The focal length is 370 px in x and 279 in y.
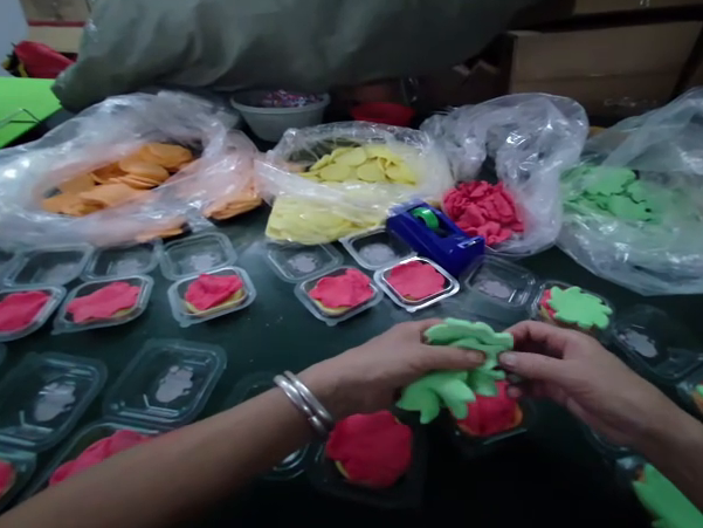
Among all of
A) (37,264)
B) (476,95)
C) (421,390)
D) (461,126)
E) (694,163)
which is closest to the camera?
(421,390)

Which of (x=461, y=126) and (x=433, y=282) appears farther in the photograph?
(x=461, y=126)

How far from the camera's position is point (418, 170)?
1.898ft

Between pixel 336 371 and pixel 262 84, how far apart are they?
2.909ft

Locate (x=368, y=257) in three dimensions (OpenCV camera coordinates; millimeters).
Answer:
(26, -13, 536)

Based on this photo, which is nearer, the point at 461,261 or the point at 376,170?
the point at 461,261

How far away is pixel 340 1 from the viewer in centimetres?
62.5

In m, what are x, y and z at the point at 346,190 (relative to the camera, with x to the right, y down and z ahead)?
(-0.006, -0.139, 0.516)

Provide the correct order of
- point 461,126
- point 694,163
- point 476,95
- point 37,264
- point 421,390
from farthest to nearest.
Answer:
1. point 476,95
2. point 461,126
3. point 37,264
4. point 694,163
5. point 421,390

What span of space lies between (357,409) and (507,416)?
144 millimetres

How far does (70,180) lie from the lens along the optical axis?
67.8 centimetres

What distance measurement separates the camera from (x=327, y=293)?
472 mm

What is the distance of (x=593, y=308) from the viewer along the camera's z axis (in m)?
0.42

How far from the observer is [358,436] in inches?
13.83

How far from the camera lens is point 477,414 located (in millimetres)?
351

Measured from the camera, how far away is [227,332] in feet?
1.54

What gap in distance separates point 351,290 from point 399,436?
0.637 ft

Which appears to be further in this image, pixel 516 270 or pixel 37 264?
pixel 37 264

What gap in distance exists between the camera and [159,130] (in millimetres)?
715

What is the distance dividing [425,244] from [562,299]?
18.8 cm

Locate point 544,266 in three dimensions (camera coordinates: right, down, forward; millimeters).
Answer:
(356, 5, 670)

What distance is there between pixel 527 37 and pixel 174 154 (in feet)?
3.52

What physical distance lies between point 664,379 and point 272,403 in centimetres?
37.1
